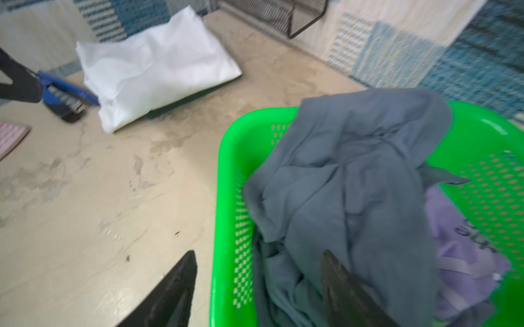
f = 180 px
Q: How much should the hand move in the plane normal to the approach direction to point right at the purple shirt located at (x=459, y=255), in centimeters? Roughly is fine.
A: Right 21 centimeters; down 8 centimeters
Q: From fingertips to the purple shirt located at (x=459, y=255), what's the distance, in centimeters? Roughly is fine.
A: About 23 centimeters
